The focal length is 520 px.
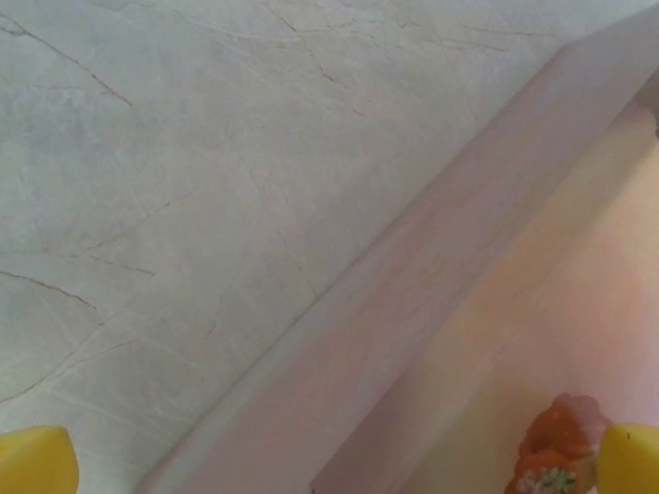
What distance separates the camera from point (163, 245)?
143 millimetres

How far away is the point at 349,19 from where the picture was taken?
170 millimetres

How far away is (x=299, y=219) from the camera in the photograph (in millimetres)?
160

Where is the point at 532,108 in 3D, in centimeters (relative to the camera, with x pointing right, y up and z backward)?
(7.2, 4.9, -18.3)

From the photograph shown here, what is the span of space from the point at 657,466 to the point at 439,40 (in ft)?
0.50

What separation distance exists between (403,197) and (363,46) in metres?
0.05

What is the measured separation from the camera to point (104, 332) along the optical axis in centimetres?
13.6

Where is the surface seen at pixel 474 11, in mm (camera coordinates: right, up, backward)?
(54, 87, -192)

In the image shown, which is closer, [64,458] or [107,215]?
[64,458]

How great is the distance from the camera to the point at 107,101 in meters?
0.14

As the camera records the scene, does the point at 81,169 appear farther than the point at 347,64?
No

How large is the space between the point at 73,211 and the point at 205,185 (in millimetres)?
35

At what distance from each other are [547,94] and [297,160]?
9.7cm

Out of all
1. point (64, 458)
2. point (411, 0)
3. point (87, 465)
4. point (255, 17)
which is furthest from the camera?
point (411, 0)

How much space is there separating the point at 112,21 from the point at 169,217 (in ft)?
0.18

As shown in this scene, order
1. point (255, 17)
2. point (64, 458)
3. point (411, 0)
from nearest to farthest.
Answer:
point (64, 458) → point (255, 17) → point (411, 0)

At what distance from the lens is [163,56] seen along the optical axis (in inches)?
5.67

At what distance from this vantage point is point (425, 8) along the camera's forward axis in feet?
0.60

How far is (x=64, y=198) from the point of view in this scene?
133mm

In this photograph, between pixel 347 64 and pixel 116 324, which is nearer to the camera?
pixel 116 324

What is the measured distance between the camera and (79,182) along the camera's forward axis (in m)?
0.13

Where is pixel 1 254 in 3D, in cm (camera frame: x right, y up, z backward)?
(-8.0, -0.2, -12.6)
